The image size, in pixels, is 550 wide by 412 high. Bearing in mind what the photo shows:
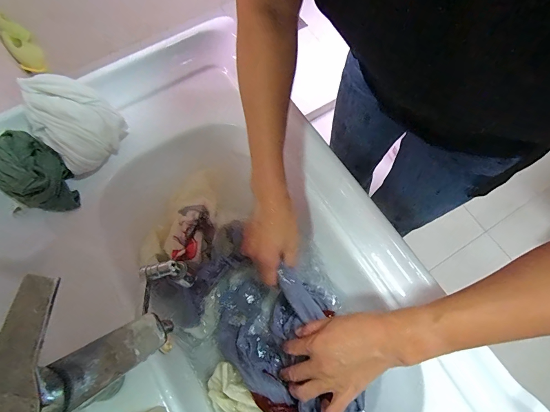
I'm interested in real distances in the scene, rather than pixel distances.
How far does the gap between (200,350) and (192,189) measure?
0.248 meters

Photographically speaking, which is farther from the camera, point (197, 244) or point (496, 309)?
point (197, 244)

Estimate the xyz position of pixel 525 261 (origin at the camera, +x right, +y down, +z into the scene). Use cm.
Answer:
(23.9, 5.3, 31.2)

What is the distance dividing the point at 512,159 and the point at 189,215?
0.480 m

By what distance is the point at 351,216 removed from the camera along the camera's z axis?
46.1 centimetres

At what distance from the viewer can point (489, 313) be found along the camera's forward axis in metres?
0.300

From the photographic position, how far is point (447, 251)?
1.276 metres

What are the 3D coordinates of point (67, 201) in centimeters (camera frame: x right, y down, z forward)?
(-30.2, -0.7, 45.6)

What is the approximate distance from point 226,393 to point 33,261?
309 millimetres

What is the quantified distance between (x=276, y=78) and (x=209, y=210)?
0.763ft

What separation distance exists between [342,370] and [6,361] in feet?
1.018

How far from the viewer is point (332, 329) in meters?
0.375

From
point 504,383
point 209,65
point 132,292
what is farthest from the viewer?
point 209,65

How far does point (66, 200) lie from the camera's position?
1.495 feet

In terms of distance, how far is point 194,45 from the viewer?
1.729 ft

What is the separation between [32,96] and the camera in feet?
1.396

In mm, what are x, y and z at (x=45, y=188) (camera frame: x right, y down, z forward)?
(-319, -24, 434)

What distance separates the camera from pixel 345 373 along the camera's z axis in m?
0.357

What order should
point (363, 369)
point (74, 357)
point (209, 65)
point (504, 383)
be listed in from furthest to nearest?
point (209, 65) → point (504, 383) → point (363, 369) → point (74, 357)

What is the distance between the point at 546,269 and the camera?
28.9 centimetres

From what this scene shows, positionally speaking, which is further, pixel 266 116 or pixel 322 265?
pixel 322 265

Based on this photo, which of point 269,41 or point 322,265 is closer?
point 269,41

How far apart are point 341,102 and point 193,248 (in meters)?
0.409
